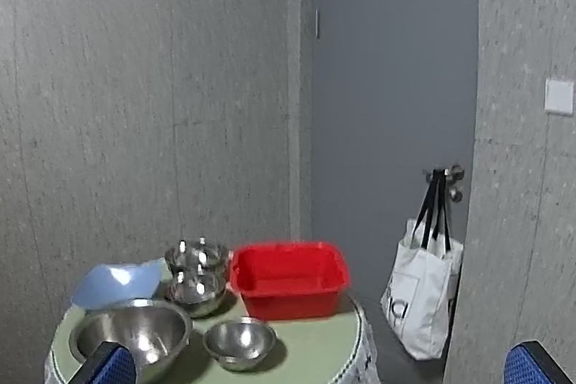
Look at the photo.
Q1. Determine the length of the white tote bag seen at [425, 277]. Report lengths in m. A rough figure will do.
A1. approx. 0.62 metres

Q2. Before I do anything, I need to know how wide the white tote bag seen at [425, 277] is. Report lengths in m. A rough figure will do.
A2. approx. 0.21 metres

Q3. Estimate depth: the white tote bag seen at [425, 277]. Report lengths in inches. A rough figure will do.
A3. approx. 55 inches

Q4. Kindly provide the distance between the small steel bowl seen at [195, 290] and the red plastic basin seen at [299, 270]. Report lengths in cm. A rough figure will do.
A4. approx. 24 centimetres

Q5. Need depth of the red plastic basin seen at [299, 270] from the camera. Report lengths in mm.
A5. approx. 986 millimetres

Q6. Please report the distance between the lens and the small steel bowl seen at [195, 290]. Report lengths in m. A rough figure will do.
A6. approx. 0.85 metres

